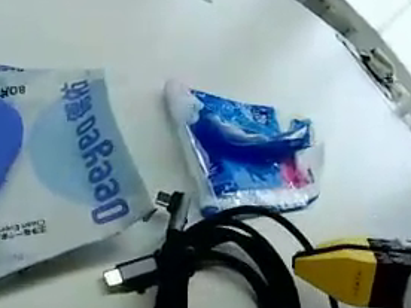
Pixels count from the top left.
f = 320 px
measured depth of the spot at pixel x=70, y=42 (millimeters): 209
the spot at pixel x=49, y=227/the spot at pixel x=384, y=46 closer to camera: spot at pixel x=49, y=227
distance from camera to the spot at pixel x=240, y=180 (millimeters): 208
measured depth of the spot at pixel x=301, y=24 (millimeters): 822
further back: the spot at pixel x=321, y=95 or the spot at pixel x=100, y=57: spot at pixel x=321, y=95
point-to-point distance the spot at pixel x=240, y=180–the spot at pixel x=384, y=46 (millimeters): 2612
